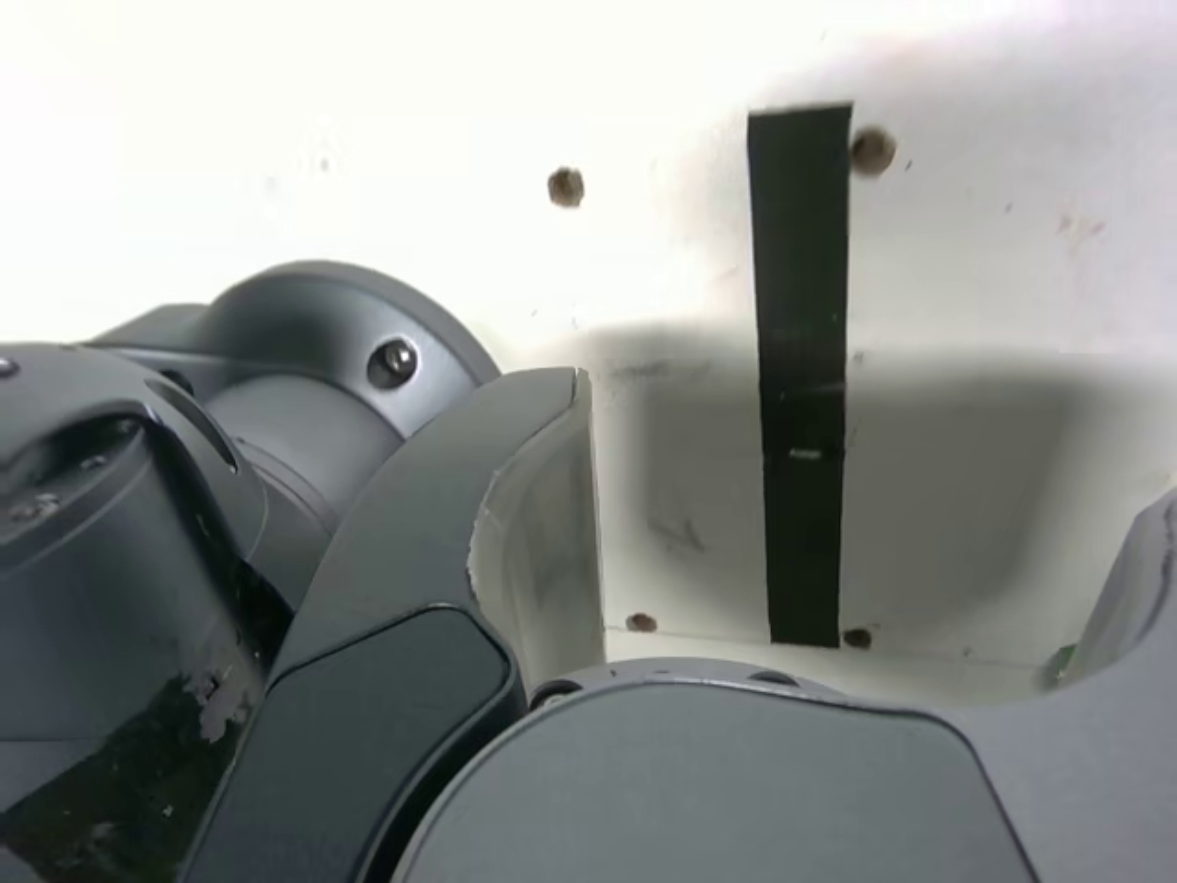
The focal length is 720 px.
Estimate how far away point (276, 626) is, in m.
0.142
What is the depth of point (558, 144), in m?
0.157
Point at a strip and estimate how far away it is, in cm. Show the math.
Pixel: (802, 370)
Edges: (760, 375), (845, 375)
Span in pixels = 845 - 760 = 85 px
Physical span ≈ 1.9 cm
Depth = focal length · physical span / span in pixels = 720 · 1.9 / 85 = 16.1 cm
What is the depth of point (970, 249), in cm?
14.7
